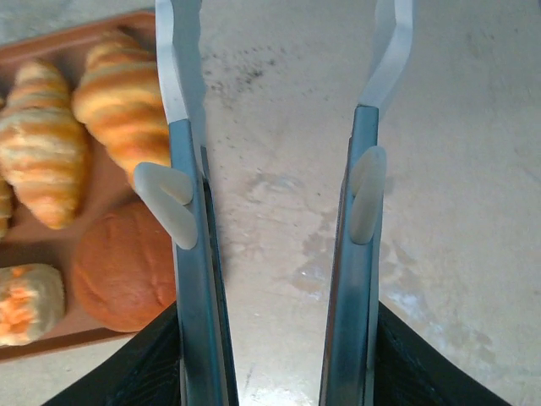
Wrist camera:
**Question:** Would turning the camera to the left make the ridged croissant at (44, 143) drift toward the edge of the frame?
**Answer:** no

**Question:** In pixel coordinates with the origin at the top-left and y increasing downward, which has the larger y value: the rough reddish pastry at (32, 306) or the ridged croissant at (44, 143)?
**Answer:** the rough reddish pastry

